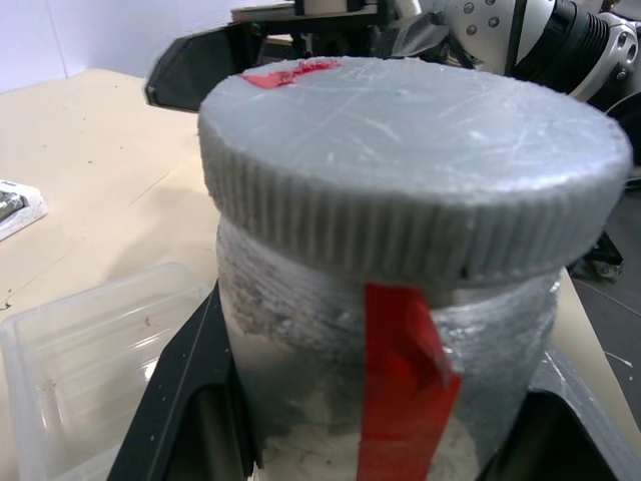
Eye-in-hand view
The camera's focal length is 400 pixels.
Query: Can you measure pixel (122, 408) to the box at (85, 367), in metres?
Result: roughly 0.040m
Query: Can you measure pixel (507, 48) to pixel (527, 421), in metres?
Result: roughly 0.218m
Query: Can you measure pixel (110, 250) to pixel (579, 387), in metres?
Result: roughly 0.336m
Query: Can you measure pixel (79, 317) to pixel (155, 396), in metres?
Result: roughly 0.244m
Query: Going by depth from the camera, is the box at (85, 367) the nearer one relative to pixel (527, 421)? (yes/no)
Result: no
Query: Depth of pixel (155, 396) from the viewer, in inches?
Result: roughly 2.4in
